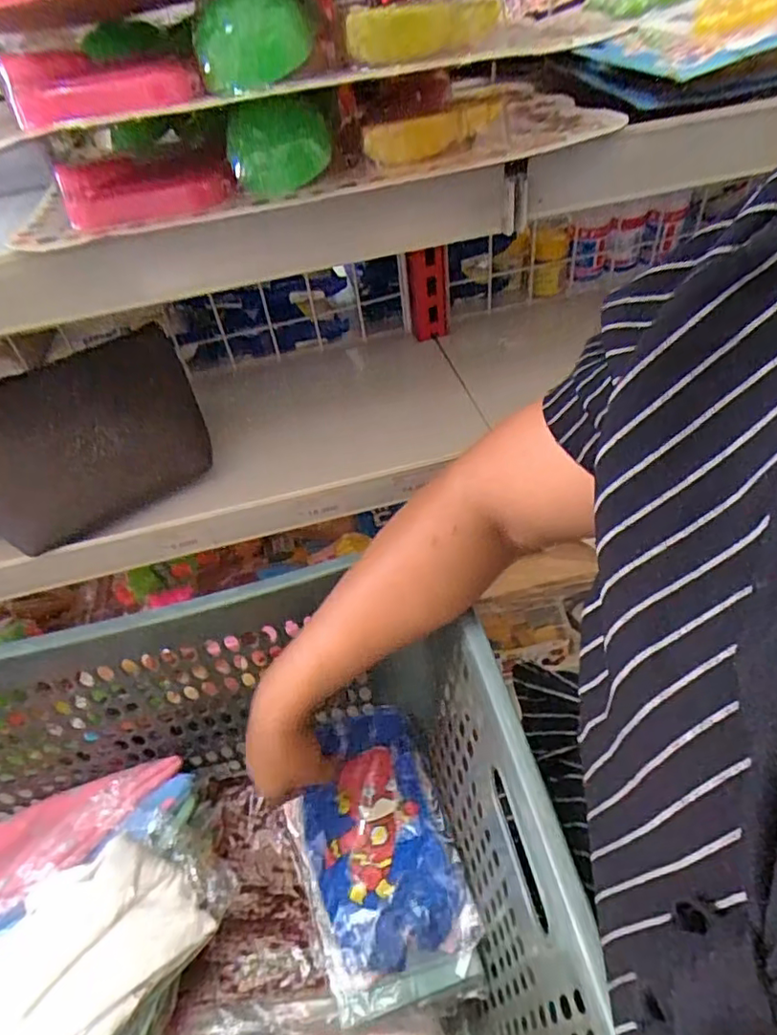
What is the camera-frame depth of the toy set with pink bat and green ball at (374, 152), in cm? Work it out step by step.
Edges: (66, 219), (627, 115)
Real size parallel to the image plane: about 33.1 cm
Size in the image = sqrt((627 - 66)^2 + (219 - 115)^2) = 571 px
Focal length: about 590 px
Depth = focal length * real size / size in the image = 590 * 33.1 / 571 = 34.2 cm
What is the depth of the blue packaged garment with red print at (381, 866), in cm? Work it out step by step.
Edges: (343, 716), (419, 1005)
Real size parallel to the image plane: about 25.2 cm
Size in the image = sqrt((419 - 343)^2 + (1005 - 716)^2) = 299 px
Depth = focal length * real size / size in the image = 590 * 25.2 / 299 = 49.7 cm
